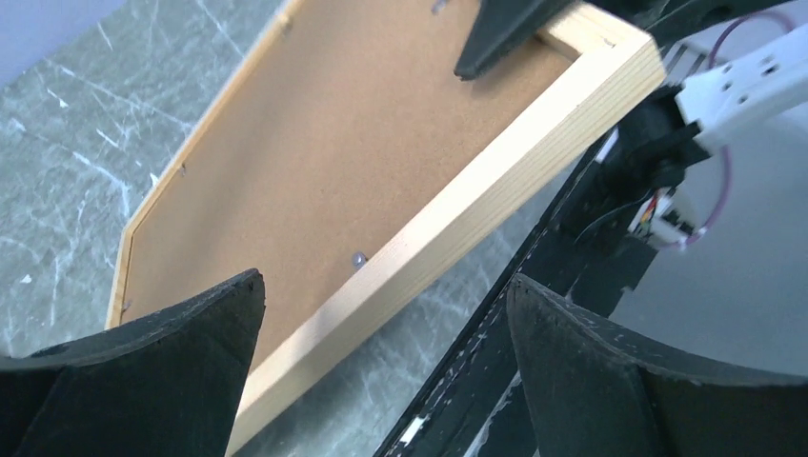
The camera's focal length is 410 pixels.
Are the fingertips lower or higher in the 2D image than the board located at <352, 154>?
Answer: lower
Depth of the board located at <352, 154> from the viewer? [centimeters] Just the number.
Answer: 21.8
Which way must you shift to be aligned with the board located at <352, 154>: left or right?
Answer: left
